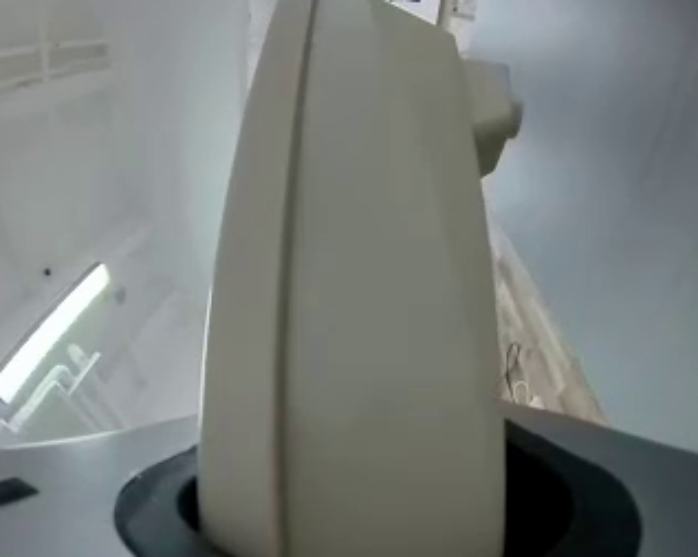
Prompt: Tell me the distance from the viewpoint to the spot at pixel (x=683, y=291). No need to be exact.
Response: It's about 0.2 m away.

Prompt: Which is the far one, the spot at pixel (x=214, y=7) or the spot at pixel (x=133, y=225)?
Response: I'd go with the spot at pixel (x=133, y=225).

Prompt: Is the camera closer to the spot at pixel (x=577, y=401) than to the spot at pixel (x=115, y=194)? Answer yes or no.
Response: yes

